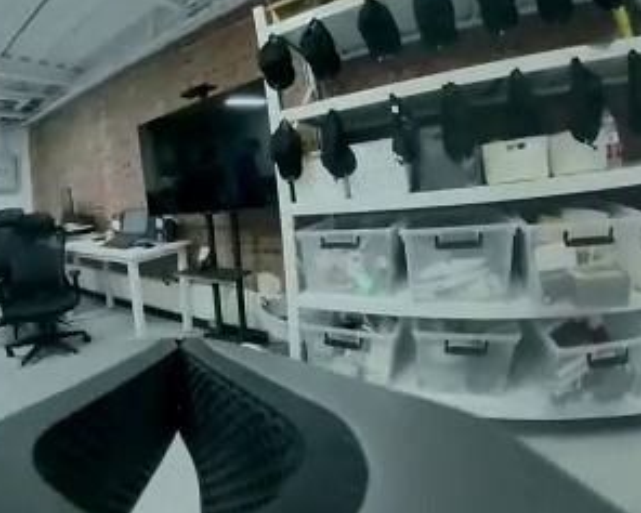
So how far away from us is the spot at x=332, y=161 in this picture?
A: 127 centimetres
B: 233 centimetres
A

At what distance from the camera does the spot at x=174, y=319 appear?
A: 409 centimetres
B: 620 centimetres
C: 178 centimetres
D: 270 centimetres
D

Where along the depth axis is the spot at x=187, y=250, counting from the camera?
A: 142 centimetres
B: 242 centimetres
B

Report the depth value at the spot at x=252, y=187.
A: 171 centimetres
B: 80 centimetres
C: 365 centimetres
A

Which one is closer to the lens, the spot at x=213, y=321 or the spot at x=321, y=111, in this image?
A: the spot at x=321, y=111
B: the spot at x=213, y=321
A

Please estimate how far the spot at x=213, y=321 lies from the spot at x=332, y=161.
A: 475 centimetres
B: 175 centimetres
C: 288 centimetres
D: 106 centimetres
B

What's the camera's distance to the spot at x=406, y=85?
A: 28 centimetres
B: 117 centimetres
C: 57 centimetres
B

From the spot at x=187, y=250, how far is the spot at x=252, y=187?
A: 64 centimetres
B: 102 centimetres
B

